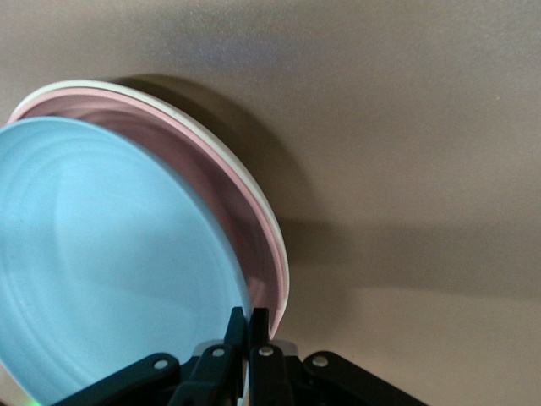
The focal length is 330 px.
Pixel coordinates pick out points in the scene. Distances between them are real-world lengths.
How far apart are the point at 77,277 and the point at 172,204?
10.6 cm

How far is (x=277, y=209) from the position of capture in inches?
7.36

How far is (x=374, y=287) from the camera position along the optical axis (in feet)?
0.631

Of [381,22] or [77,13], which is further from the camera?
[77,13]

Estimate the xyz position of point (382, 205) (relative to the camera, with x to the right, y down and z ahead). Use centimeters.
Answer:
(5.6, 0.1, 16.7)

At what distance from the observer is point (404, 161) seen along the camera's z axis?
0.152 m

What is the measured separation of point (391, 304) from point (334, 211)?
0.070 m

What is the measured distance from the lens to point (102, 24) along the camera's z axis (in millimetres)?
170

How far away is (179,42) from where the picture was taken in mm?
161

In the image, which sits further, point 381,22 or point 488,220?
point 488,220

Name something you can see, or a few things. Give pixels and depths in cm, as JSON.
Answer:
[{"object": "pink plate", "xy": [221, 190], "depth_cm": 16.9}, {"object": "blue plate", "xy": [111, 255], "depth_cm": 19.7}]

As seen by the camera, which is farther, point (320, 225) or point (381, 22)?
point (320, 225)

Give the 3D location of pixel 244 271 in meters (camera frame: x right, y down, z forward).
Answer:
(-0.016, 0.037, 0.183)

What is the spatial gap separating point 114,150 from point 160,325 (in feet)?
0.369

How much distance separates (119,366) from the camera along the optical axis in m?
0.220

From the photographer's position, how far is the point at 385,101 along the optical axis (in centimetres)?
14.3

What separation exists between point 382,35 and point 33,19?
0.186 m

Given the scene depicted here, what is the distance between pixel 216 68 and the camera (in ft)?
0.527
